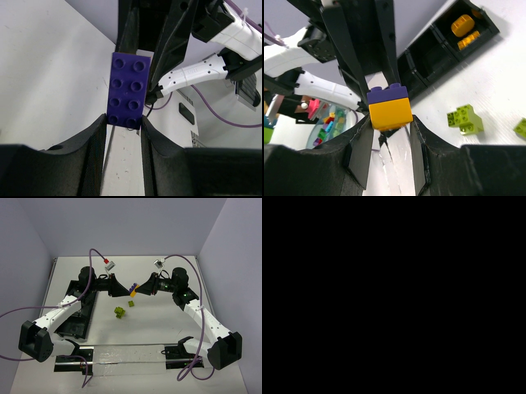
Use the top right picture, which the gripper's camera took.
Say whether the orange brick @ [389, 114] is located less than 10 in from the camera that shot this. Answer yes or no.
yes
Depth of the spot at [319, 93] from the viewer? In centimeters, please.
49.8 cm
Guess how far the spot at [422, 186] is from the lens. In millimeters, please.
71 mm
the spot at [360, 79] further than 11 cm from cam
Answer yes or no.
yes
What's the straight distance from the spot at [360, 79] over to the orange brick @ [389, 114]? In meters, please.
0.073 m
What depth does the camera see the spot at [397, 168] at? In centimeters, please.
51.3 cm
